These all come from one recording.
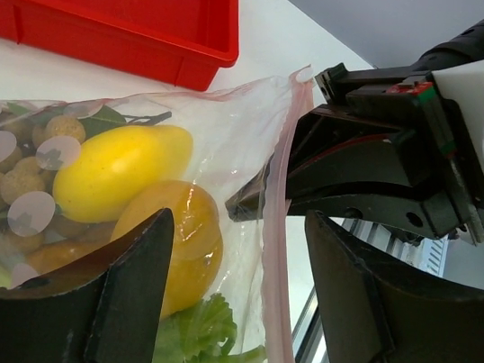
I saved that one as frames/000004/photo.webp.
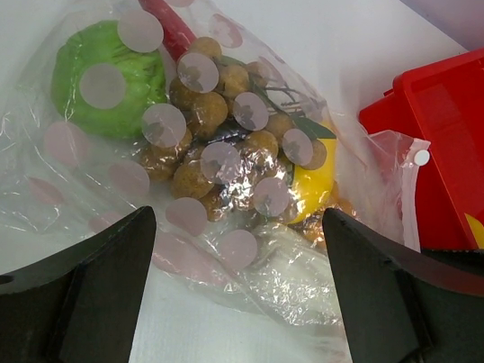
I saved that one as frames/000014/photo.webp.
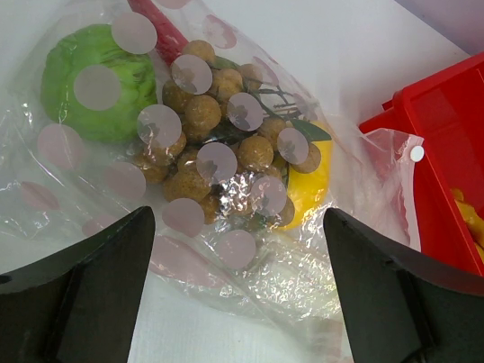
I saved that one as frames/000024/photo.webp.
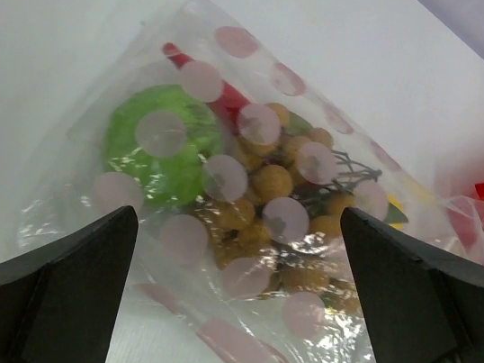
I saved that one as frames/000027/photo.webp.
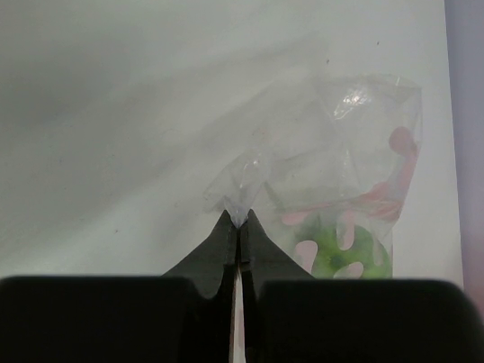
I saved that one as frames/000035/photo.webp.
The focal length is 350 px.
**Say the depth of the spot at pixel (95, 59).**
~17.8 centimeters

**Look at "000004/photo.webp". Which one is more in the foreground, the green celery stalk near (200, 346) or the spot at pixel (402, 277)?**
the spot at pixel (402, 277)

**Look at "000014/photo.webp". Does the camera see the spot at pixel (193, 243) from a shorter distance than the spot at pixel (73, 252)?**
no

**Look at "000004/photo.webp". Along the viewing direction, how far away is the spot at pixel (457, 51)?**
~16.2 centimeters

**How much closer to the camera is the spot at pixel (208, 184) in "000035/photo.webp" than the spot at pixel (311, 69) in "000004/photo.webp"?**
34.9 centimeters

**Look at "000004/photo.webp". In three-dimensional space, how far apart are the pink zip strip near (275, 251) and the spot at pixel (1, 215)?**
~16.4 centimeters

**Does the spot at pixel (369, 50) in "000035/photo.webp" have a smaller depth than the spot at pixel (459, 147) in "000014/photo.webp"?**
yes

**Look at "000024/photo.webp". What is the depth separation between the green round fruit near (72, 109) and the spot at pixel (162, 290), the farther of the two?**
~6.0 centimeters

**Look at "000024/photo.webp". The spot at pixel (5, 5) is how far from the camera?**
~25.0 centimeters

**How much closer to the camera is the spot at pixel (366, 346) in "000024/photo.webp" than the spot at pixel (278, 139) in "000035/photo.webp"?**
16.9 centimeters

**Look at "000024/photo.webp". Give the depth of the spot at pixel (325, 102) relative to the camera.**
~40.3 centimeters

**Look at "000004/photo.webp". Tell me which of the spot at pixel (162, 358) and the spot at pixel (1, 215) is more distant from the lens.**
the spot at pixel (1, 215)

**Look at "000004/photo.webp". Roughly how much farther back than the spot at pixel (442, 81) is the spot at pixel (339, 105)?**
~6.5 centimeters

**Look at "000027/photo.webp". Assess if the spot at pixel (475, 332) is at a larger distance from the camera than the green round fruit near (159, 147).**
no

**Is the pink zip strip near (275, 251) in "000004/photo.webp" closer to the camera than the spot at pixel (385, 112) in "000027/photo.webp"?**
yes

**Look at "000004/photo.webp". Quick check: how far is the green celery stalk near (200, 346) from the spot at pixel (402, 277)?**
~13.4 centimeters

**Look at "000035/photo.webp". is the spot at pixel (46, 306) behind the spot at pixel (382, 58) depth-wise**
no

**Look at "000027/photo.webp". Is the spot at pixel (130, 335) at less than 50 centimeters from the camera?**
yes

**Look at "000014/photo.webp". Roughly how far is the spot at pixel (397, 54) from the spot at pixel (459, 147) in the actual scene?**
~17.6 centimeters

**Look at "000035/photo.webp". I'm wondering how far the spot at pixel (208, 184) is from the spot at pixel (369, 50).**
~23.1 centimeters

